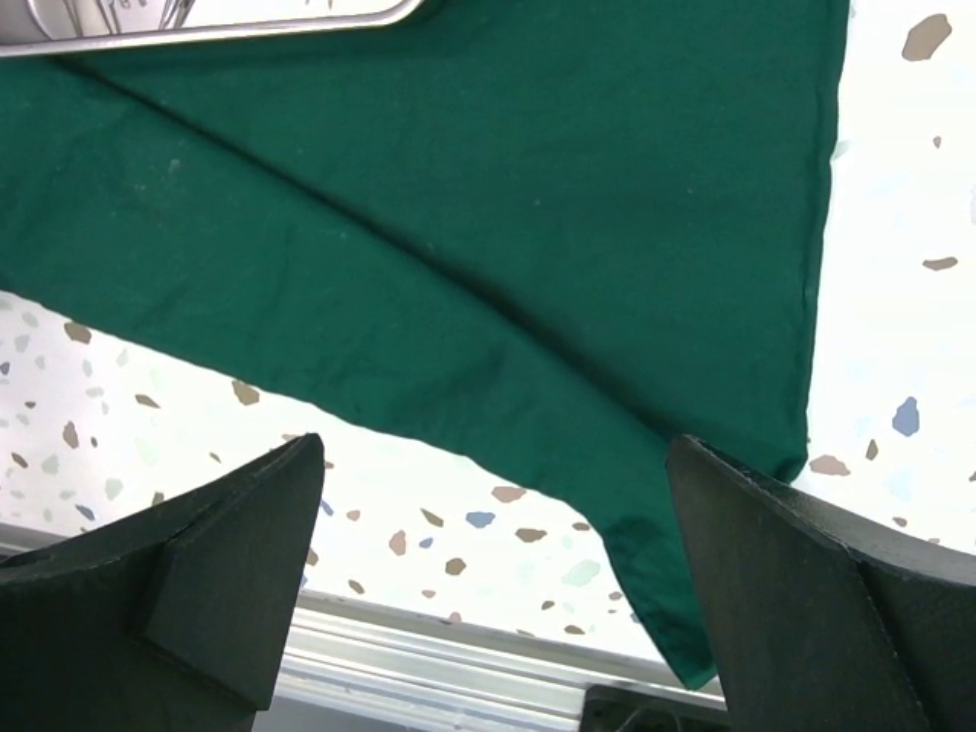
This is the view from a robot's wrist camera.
- For the cloth near (513, 235), what's the left/right correction for the gripper (centimetres)?
- Right: 0.8 cm
- Compute the distance from the fingertips to the tray near (49, 31). (Unit: centimetres)
- Approx. 33.8 cm
- remaining TCP advance to the cloth near (513, 235) (centimetres)?
- Approx. 16.5 cm
